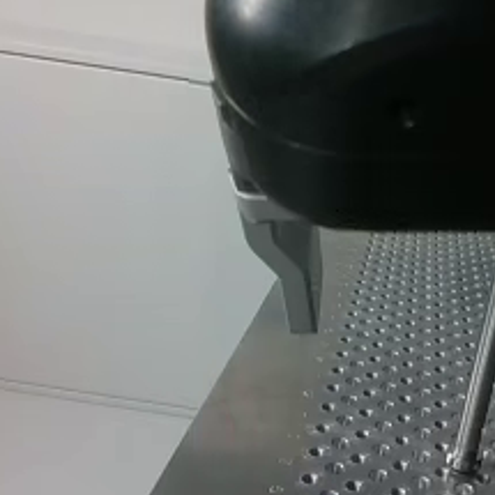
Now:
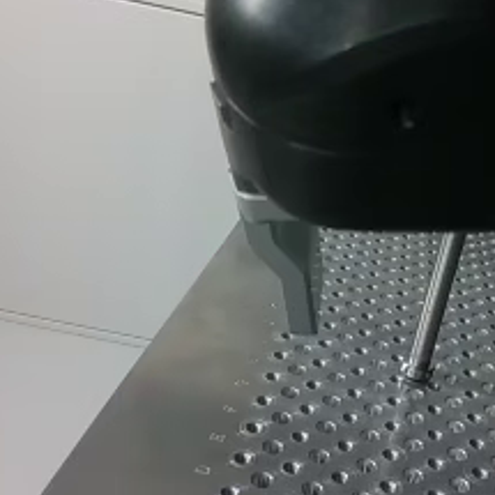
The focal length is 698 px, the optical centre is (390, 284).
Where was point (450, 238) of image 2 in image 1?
[493, 315]
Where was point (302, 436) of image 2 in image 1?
out of view
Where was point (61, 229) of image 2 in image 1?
[85, 301]
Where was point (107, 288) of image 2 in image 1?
[132, 358]
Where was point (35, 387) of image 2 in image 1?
[63, 463]
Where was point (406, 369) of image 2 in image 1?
[452, 460]
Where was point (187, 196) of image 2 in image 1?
[209, 262]
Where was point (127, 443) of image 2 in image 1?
out of view
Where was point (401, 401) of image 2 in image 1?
out of view
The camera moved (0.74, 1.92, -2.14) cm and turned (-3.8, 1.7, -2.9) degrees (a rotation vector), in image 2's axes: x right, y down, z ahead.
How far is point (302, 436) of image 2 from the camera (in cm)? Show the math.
In image 1: out of view, so can't triangulate
Estimated depth: about 30.5 cm
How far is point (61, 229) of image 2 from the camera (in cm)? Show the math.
In image 1: (85, 301)
Lens distortion: small
Without the rotation = (85, 301) rotated by (3.8, -1.7, 2.9) degrees = (60, 238)
Shift in y = 238 - 229 = 9 px, too small to triangulate
Estimated depth: about 137.4 cm
